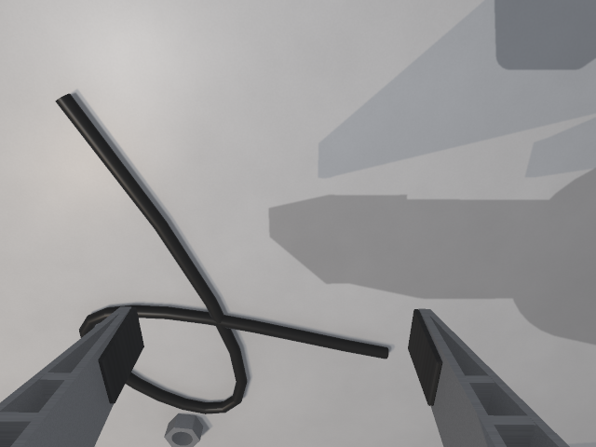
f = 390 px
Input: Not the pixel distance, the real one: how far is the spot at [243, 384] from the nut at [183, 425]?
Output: 2.0 inches.
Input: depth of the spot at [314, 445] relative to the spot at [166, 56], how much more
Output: 4.1 inches.
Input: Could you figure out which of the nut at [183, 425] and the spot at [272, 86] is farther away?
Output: The nut at [183, 425].
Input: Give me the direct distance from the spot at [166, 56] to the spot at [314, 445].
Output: 9.8 inches.
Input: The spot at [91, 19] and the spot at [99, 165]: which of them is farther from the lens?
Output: The spot at [99, 165].
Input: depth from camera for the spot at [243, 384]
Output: 9.0 inches.
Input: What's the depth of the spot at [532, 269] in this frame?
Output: 8.1 inches.
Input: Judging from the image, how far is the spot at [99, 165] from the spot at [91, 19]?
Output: 2.4 inches.
